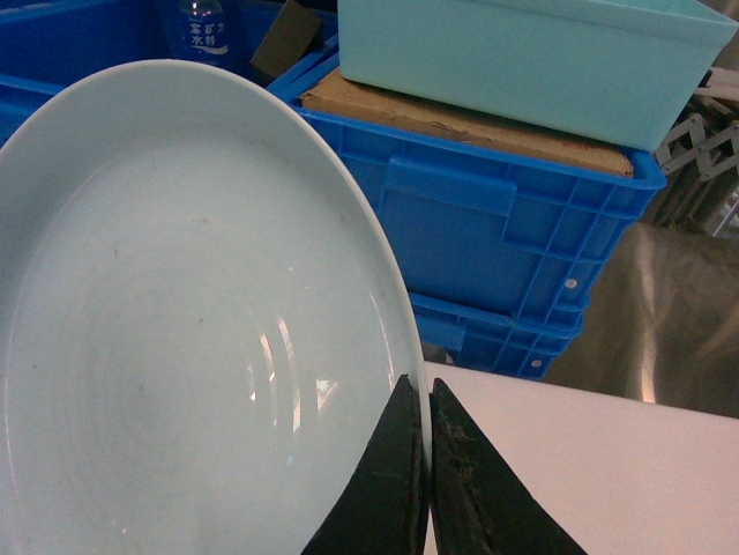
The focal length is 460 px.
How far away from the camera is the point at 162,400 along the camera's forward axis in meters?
0.133

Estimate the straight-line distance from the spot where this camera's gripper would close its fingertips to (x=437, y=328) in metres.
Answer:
0.361

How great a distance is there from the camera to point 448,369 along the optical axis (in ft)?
1.487

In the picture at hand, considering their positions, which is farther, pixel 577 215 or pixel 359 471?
pixel 577 215

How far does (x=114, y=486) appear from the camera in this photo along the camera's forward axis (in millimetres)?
136

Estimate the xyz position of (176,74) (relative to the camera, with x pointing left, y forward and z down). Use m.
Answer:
(0.049, 0.112, -0.052)

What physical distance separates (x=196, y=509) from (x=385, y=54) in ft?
1.303

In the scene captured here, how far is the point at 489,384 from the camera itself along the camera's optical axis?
1.458ft

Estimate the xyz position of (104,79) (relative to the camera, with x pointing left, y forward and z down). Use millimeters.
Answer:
(70, 118, -54)

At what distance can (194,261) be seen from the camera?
132 mm

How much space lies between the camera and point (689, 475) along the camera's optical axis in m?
0.404

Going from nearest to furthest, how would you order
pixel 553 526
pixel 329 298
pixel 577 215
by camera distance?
pixel 553 526
pixel 329 298
pixel 577 215

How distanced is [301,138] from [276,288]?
0.132 ft

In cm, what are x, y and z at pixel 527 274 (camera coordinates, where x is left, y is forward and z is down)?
(-13.6, 41.6, -1.2)

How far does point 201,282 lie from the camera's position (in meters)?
0.131

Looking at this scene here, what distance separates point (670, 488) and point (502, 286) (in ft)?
0.728

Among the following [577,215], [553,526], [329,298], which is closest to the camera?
[553,526]

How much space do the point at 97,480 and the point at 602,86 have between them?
42.2cm

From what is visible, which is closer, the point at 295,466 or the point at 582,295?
the point at 295,466

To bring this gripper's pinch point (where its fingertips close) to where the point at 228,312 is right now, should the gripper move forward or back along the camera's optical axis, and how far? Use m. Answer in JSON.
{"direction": "forward", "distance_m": 0.026}

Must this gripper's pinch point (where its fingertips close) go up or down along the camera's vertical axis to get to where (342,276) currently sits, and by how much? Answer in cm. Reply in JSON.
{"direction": "up", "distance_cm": 2.6}

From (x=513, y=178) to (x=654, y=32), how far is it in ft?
0.487

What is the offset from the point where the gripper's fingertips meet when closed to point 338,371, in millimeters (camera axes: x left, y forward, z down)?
(18, 12, -2)

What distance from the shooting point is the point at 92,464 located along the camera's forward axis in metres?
0.139

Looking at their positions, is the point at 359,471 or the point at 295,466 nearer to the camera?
the point at 359,471

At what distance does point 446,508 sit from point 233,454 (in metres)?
0.067

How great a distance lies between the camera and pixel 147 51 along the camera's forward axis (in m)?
0.678
